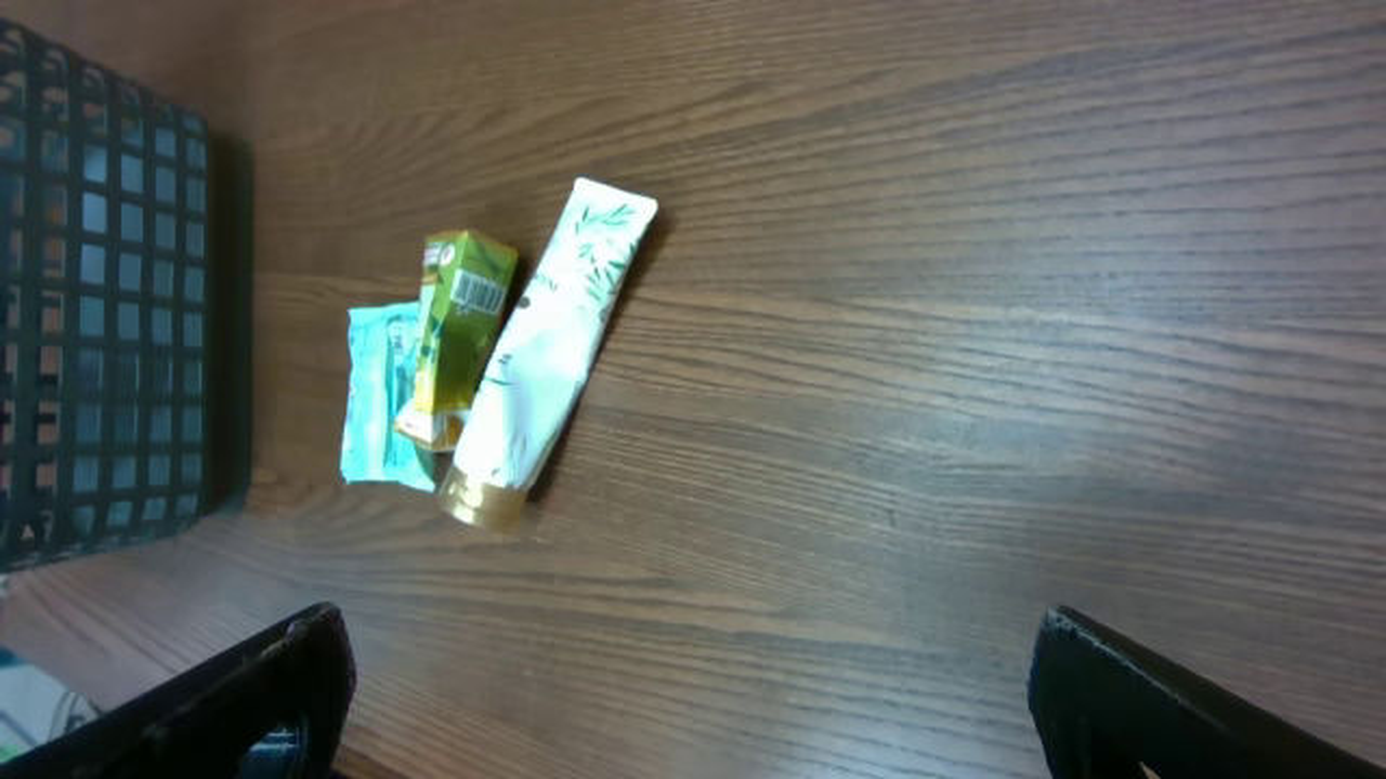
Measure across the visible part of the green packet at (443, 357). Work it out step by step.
Actual size: about 13.2 cm
Edge pixels: (420, 444), (477, 231)
Size in pixels = sqrt((477 - 420)^2 + (444 - 231)^2) = 220 px
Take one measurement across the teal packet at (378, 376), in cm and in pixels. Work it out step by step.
Actual size: about 12.5 cm
Edge pixels: (373, 307), (388, 481)
Size in pixels = sqrt((388 - 373)^2 + (481 - 307)^2) = 175 px
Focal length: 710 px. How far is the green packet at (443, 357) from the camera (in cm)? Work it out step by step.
Distance from the camera = focal length * actual size / size in pixels = 710 * 13.2 / 220 = 42.6 cm
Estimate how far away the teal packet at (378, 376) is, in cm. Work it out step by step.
Distance from the camera = focal length * actual size / size in pixels = 710 * 12.5 / 175 = 50.7 cm
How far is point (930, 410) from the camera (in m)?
0.341
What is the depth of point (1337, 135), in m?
0.277
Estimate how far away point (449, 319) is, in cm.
41.3
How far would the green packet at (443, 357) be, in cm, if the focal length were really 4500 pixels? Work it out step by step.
Distance from the camera = focal length * actual size / size in pixels = 4500 * 13.2 / 220 = 270.0 cm
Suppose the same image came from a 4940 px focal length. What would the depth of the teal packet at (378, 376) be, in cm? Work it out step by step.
Distance from the camera = focal length * actual size / size in pixels = 4940 * 12.5 / 175 = 352.9 cm
